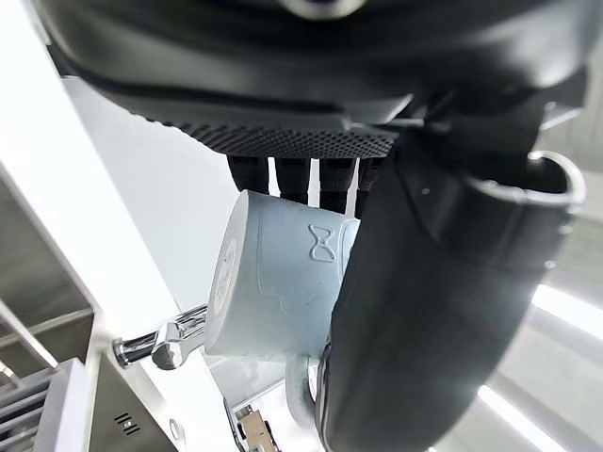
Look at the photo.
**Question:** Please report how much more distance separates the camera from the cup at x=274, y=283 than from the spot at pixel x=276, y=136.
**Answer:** Roughly 2.8 cm farther from the camera.

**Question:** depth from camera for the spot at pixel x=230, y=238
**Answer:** That's 12.2 cm.

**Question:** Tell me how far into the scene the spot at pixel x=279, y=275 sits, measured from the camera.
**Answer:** Estimated at 10.3 cm.

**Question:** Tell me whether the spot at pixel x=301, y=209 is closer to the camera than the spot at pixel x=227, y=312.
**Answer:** nope

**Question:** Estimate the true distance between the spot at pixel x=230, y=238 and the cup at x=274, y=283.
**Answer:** Best guess: 3.4 cm.

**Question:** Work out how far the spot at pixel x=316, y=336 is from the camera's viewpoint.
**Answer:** Around 10.2 cm.

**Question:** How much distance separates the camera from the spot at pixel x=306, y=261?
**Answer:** 10.9 cm from the camera.

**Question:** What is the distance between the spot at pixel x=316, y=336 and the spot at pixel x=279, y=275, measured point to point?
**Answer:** About 2.6 cm, straight-line.

